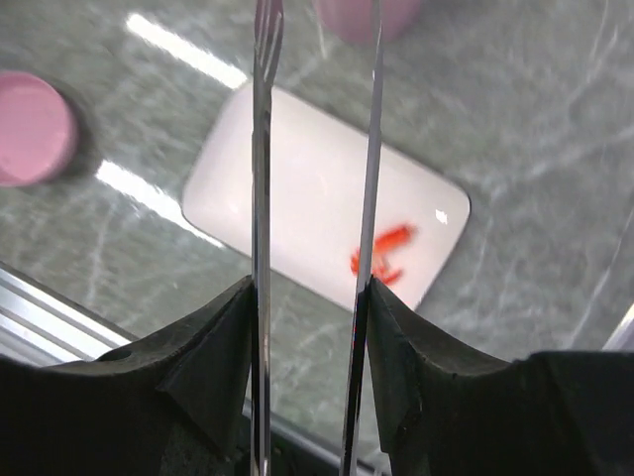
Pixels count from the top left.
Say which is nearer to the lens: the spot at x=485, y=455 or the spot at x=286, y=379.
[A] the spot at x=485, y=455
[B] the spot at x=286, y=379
[A] the spot at x=485, y=455
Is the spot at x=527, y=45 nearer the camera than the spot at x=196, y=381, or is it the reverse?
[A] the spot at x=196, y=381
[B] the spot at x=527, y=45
[A] the spot at x=196, y=381
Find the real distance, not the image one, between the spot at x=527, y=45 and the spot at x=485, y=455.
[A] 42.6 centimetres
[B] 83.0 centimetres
[A] 42.6 centimetres
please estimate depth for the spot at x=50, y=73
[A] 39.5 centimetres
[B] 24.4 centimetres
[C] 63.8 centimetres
[A] 39.5 centimetres
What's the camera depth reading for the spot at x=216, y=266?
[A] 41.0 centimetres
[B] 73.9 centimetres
[A] 41.0 centimetres
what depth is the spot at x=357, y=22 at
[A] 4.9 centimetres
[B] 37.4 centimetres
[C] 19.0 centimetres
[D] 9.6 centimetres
[B] 37.4 centimetres
